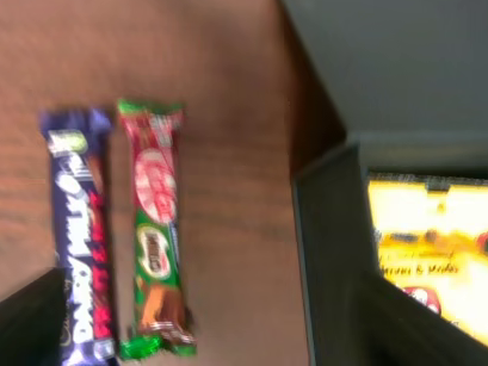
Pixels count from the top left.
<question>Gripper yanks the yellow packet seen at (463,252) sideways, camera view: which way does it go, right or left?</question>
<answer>left</answer>
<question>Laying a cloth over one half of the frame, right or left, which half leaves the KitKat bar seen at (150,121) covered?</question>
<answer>left</answer>
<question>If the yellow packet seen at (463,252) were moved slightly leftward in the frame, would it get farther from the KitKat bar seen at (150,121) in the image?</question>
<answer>no</answer>
